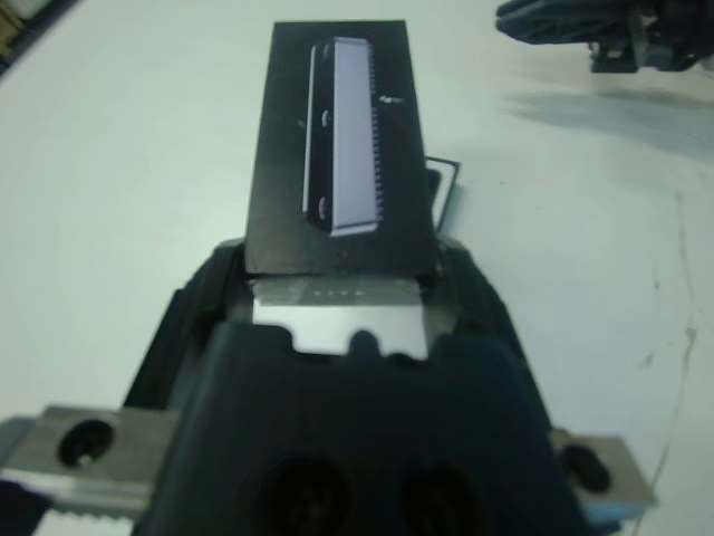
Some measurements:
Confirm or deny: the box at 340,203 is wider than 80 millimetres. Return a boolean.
False

